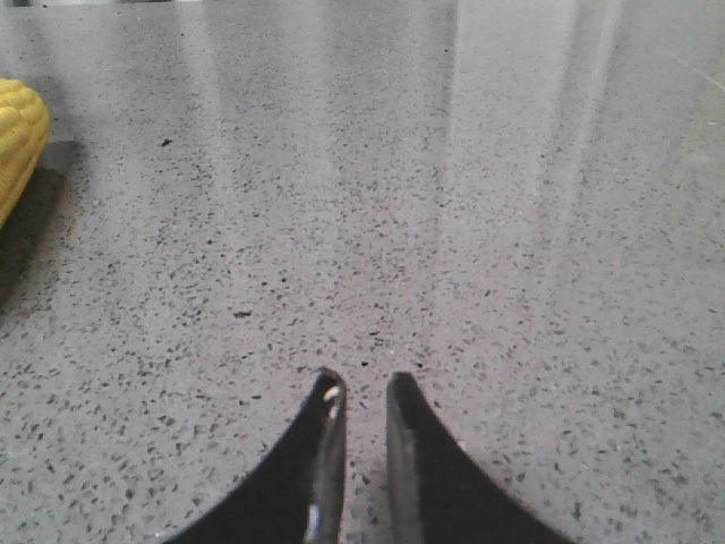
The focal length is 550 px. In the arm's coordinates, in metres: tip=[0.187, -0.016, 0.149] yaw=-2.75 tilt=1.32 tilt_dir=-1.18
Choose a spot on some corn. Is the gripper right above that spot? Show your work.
Corn: pixel (17, 141)
Going straight down, the gripper lands at: (373, 508)
Offset right in the picture ≈ -0.146 m
Offset up in the picture ≈ 0.150 m
Picture right, in the arm's axes = (cos(yaw), sin(yaw)) = (cos(-2.75), sin(-2.75)) = (-0.924, -0.382)
Picture up, in the arm's axes = (-sin(yaw), cos(yaw)) = (0.382, -0.924)
Move = offset right × picture right + offset up × picture up = -0.146 × (-0.924, -0.382) + 0.150 × (0.382, -0.924) = (0.192, -0.083) m
Goal = tip + move = (0.187, -0.016) + (0.192, -0.083) = (0.379, -0.099) m
Distance to move = √(0.192² + (-0.083)²) = 0.209 m
Lined up (within 0.02 m)? 0.209 ≥ 0.02, so no
